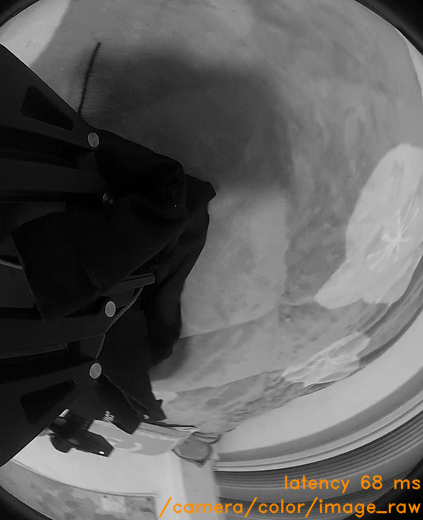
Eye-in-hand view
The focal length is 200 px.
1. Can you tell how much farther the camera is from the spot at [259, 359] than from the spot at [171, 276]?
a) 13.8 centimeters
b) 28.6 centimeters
a
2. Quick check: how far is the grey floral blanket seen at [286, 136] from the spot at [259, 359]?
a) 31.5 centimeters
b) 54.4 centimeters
a
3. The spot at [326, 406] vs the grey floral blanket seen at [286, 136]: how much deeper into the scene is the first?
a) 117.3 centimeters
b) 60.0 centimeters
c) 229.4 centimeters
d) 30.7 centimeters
d
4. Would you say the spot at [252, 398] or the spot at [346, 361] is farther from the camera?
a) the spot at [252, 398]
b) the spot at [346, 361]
a
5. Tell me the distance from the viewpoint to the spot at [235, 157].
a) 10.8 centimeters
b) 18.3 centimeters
a
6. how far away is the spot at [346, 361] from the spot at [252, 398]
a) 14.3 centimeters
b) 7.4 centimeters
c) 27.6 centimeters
c
